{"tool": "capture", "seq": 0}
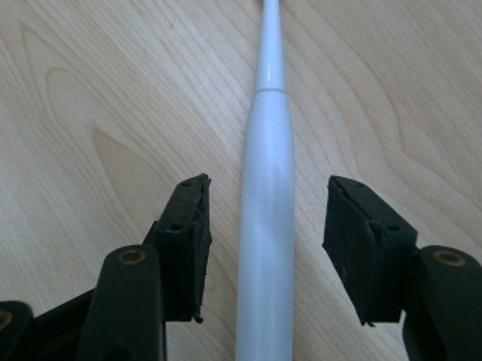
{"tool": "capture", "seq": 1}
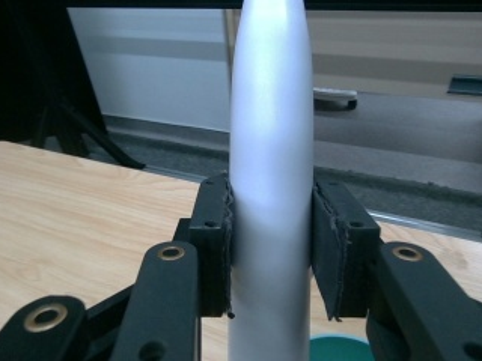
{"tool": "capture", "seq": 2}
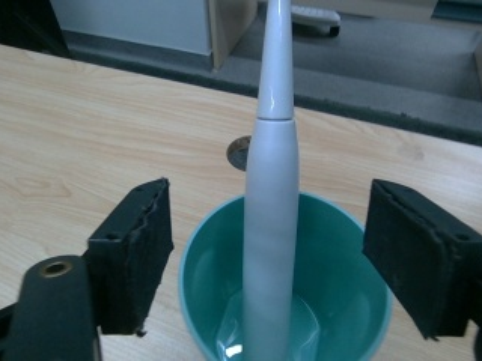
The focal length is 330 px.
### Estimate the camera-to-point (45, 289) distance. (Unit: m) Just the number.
0.057

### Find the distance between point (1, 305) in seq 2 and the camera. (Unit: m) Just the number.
0.224

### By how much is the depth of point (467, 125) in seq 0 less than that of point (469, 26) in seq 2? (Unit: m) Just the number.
0.881

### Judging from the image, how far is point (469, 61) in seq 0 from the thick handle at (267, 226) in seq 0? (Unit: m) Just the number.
0.137

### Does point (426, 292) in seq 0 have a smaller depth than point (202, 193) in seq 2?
Yes.

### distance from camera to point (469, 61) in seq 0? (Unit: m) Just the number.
0.168

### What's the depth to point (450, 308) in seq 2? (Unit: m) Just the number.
0.066

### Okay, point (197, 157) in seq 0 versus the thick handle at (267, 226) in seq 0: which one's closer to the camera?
thick handle at (267, 226) in seq 0

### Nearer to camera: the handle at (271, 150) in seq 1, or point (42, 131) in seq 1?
handle at (271, 150) in seq 1

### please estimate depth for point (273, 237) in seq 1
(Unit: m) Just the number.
0.089

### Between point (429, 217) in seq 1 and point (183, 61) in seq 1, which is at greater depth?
point (183, 61) in seq 1

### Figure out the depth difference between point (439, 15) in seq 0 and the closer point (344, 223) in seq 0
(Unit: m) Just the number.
0.084

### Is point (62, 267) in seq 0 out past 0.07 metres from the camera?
Yes.

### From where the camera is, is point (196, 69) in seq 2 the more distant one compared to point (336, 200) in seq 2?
Yes.

